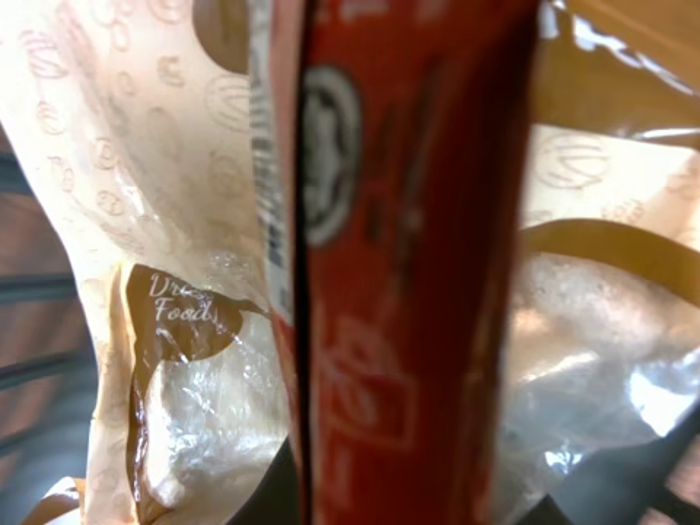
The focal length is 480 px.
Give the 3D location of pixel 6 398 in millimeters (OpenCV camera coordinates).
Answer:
(-121, 48, 178)

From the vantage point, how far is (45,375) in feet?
0.619

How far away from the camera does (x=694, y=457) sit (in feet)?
0.557

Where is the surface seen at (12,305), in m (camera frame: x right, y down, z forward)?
(-0.107, 0.014, 0.160)

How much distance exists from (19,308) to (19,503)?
0.102m

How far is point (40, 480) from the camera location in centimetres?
21.2

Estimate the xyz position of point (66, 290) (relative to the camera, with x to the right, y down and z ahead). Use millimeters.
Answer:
(-99, 10, 174)

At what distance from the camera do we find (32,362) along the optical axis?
0.179 metres

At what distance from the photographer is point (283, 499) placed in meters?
0.061

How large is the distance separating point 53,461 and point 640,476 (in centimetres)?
24.8

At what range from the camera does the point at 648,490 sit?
17.9 cm

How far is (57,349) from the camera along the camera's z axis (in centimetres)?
18.6

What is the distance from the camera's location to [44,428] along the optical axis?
8.01 inches

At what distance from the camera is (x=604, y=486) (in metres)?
0.193
